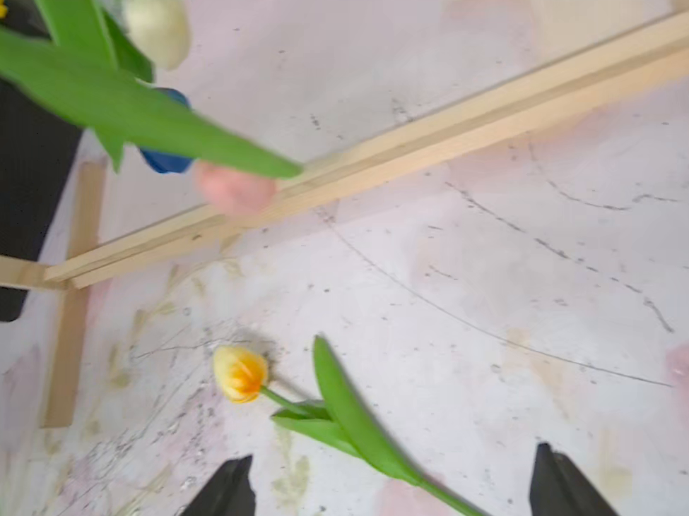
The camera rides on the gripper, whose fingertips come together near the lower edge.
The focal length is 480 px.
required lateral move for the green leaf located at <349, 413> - Left
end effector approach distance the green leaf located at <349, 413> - 15.2 centimeters
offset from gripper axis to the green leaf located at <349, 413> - 2.6 centimeters to the left and 15.2 centimeters down
